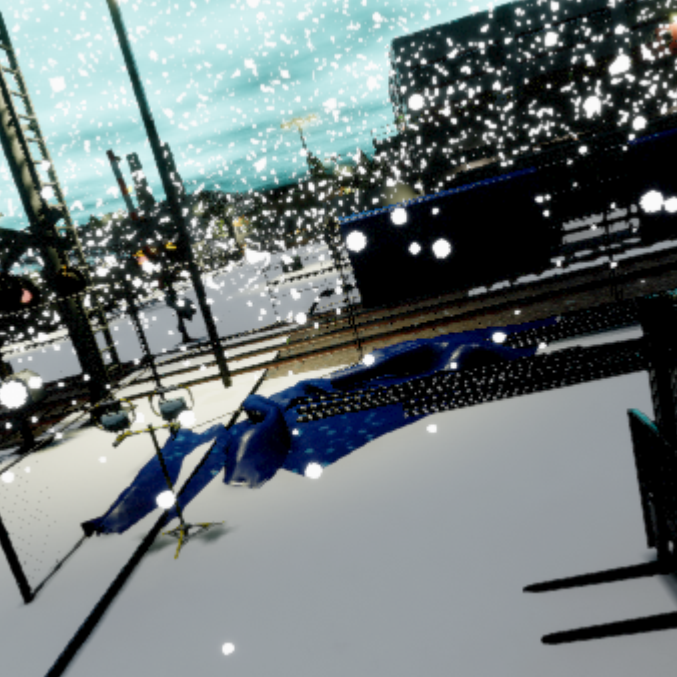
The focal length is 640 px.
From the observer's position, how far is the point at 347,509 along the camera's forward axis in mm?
7378

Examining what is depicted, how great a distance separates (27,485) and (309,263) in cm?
4499

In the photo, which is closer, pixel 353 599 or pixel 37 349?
pixel 353 599

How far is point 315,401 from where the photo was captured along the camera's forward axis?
11312mm

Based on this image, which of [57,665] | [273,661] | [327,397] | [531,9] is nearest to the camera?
[273,661]

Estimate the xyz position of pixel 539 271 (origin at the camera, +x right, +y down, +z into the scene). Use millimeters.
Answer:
(5885, -1864, 19334)

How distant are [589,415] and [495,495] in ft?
7.52

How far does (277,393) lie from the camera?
12.7 m

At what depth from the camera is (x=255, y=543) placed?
7072 mm

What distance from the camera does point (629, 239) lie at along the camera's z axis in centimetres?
2112

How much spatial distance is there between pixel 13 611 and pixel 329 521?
3552 millimetres

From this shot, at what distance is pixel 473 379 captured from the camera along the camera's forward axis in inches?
419

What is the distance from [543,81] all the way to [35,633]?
54.5 metres

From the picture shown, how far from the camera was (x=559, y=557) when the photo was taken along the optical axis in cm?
547

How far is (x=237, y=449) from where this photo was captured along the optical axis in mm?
9312

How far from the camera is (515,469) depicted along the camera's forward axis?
7357mm

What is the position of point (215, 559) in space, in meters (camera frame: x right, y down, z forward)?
(-1.38, 2.50, 6.94)

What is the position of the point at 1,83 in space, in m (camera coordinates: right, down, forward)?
(-6.93, -5.16, 13.24)

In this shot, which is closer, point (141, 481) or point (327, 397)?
point (141, 481)

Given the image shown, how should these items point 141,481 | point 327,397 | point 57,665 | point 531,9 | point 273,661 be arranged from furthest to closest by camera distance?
point 531,9, point 327,397, point 141,481, point 57,665, point 273,661

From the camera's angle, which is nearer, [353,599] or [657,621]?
[657,621]

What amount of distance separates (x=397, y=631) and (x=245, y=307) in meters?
28.1

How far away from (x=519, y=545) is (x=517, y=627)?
1.15 m
